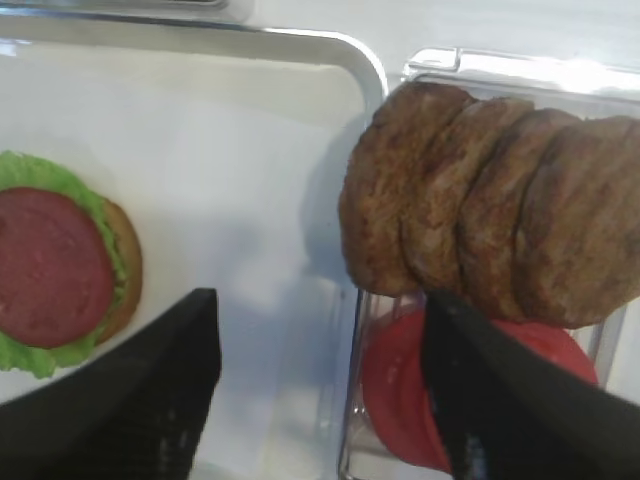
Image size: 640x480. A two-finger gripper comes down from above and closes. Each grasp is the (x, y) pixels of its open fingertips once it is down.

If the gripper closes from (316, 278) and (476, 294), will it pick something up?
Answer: No

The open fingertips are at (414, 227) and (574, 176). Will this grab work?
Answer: No

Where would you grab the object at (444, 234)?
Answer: [[301, 223], [500, 189]]

